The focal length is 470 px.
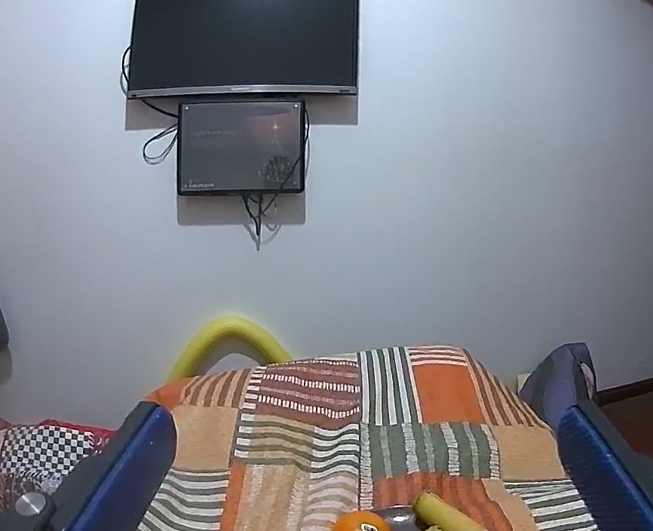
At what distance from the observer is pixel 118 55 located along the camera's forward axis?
132.5cm

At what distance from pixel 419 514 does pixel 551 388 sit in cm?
124.5

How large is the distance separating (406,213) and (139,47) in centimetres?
104.6

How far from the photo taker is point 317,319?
157.1 cm

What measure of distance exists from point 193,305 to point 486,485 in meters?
1.146

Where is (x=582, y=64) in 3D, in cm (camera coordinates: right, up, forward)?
(101.9, 82.9, 154.6)

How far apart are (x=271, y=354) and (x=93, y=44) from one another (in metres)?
1.230

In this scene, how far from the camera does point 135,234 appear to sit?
56.49 inches

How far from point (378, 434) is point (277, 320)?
889mm

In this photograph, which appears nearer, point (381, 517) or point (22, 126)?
point (381, 517)

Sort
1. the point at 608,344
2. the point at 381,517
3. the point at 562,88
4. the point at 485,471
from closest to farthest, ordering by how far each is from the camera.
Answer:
the point at 381,517, the point at 485,471, the point at 562,88, the point at 608,344

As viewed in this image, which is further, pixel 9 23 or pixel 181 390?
pixel 9 23

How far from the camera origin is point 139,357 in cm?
150.2

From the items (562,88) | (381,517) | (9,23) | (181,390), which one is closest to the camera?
(381,517)

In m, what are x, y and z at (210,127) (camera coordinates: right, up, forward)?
(-0.356, 0.418, 1.338)

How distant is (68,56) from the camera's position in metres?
1.294

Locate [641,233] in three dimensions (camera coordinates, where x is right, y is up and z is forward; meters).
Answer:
(1.396, 0.151, 1.720)

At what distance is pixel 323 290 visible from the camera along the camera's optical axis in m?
1.556

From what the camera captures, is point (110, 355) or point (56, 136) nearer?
point (56, 136)

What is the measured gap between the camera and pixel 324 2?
1320mm

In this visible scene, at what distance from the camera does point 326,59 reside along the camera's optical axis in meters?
1.354

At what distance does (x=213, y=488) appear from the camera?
0.579 metres

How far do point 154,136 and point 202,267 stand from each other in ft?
1.503
